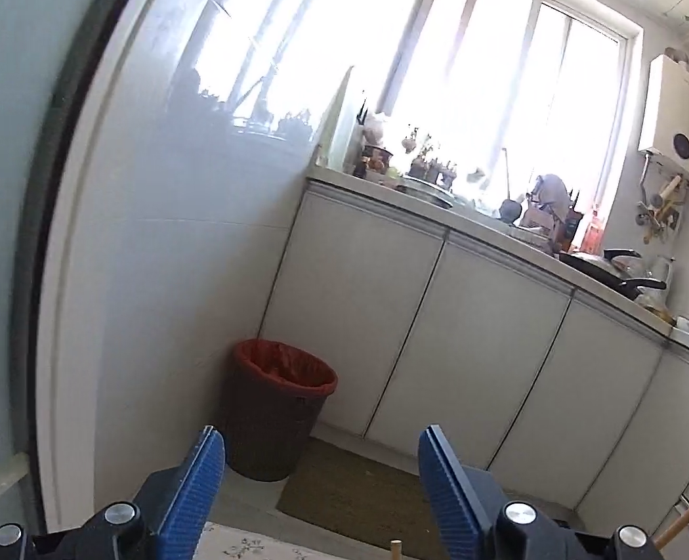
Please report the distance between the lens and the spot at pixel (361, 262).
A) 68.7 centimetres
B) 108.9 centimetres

B

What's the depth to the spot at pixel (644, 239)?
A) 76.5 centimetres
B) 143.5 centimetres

B

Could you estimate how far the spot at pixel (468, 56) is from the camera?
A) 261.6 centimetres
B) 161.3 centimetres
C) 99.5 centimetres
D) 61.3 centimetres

B

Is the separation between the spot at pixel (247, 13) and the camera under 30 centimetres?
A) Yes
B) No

B

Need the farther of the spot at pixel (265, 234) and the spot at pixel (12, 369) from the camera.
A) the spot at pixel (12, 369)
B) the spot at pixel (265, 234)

B

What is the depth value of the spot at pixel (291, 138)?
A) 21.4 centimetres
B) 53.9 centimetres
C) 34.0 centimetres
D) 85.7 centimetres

D

